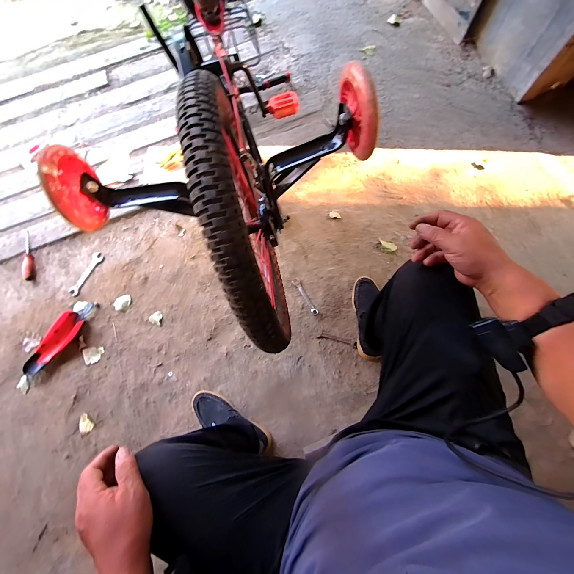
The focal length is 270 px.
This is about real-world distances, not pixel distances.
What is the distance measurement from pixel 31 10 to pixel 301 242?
7.070ft

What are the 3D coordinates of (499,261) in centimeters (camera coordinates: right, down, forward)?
(27.4, -3.3, 34.4)

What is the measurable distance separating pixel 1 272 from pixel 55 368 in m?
0.447

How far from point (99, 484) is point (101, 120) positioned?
56.60 inches

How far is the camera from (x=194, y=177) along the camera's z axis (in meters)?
0.295

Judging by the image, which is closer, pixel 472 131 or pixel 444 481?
pixel 444 481

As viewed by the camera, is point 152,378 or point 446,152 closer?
point 152,378

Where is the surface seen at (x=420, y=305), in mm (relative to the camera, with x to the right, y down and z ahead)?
(207, 29, 412)

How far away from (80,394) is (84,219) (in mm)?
798

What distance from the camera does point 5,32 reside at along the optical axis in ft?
4.806

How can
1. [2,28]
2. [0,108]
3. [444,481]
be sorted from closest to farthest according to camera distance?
[444,481] → [0,108] → [2,28]

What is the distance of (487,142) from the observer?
3.600 ft

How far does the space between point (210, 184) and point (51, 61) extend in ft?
5.959

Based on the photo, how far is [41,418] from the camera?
861 mm

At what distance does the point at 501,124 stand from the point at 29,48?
2.390m

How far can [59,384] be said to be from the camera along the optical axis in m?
0.878

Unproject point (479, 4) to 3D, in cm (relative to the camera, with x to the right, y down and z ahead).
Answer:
(77.5, -113.6, 107.0)

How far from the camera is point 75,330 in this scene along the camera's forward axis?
93.3 centimetres

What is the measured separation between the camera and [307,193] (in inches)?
42.50

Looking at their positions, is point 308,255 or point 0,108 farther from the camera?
point 0,108

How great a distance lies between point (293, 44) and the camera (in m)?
1.270

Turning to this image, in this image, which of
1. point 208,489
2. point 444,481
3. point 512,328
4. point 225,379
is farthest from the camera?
point 225,379

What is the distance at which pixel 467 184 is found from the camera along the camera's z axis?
1041 mm
